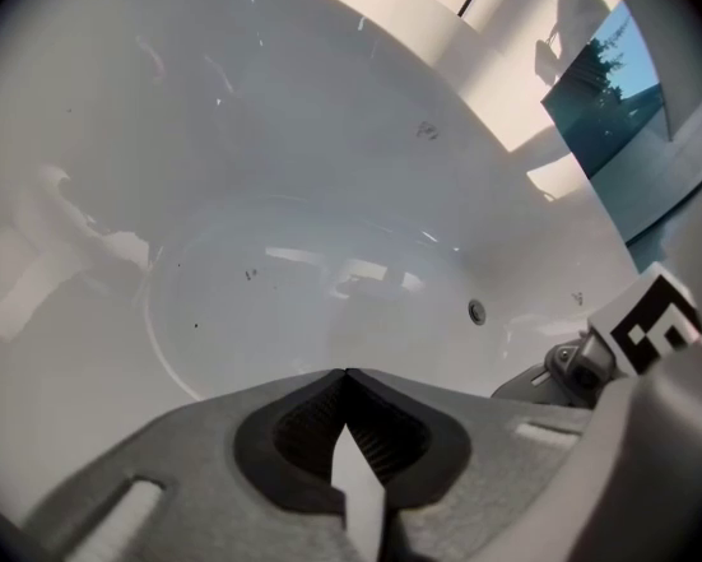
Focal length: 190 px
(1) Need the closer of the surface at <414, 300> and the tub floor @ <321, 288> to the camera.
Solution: The tub floor @ <321, 288> is closest.
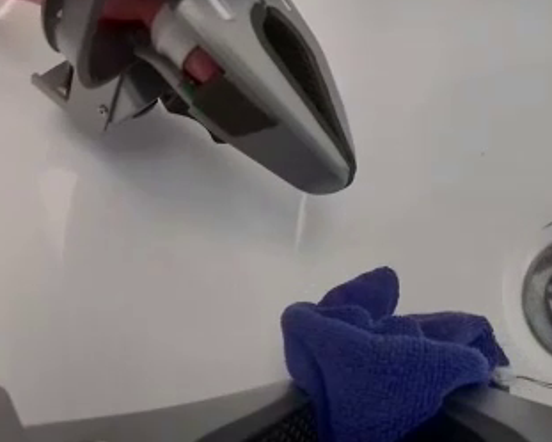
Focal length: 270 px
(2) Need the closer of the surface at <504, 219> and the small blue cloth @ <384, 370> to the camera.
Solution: The small blue cloth @ <384, 370> is closest.
